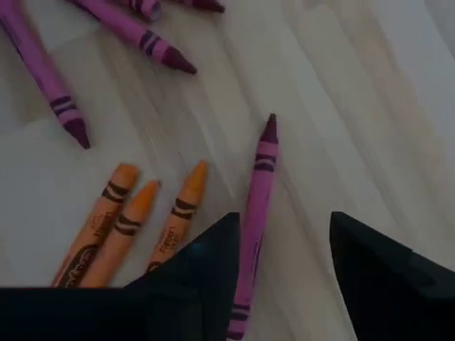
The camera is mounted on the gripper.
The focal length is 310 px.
### If you want to line up with the orange crayon at (133,217), is it a left or a right move?
left

### Give me the side offset to the magenta crayon at (129,28), measured from the fingertips.
6.4 cm to the left

### Is the magenta crayon at (129,28) still farther away than 6 cm along the line the tool tip is pointing? Reply YES or NO.
NO

### by how far is the magenta crayon at (129,28) above or below the gripper axis in the wrist cam image
6.7 cm up

### In the direction the fingers point, how far is the orange crayon at (133,217) ahead of the jaws?
1.7 cm

